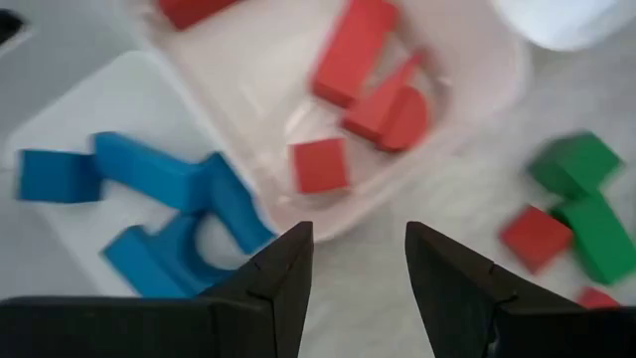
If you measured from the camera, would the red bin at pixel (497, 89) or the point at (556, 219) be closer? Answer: the red bin at pixel (497, 89)
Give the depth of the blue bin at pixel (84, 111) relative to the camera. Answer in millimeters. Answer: 211 mm
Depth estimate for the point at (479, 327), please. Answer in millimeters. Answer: 62 mm
